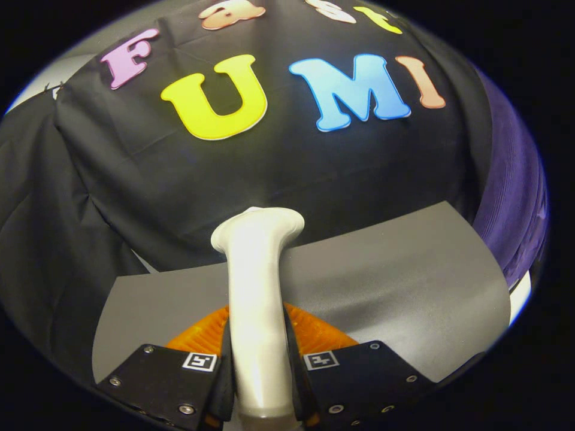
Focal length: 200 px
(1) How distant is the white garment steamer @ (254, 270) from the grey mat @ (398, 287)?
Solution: approx. 4.8 inches
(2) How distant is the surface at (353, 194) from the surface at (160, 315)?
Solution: approx. 28.6 inches
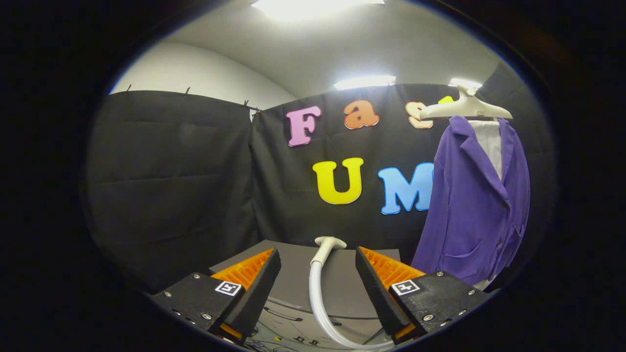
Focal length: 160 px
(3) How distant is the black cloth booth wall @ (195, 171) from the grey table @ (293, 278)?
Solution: approx. 31.8 inches
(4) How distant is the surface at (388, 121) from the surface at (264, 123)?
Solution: approx. 34.2 inches
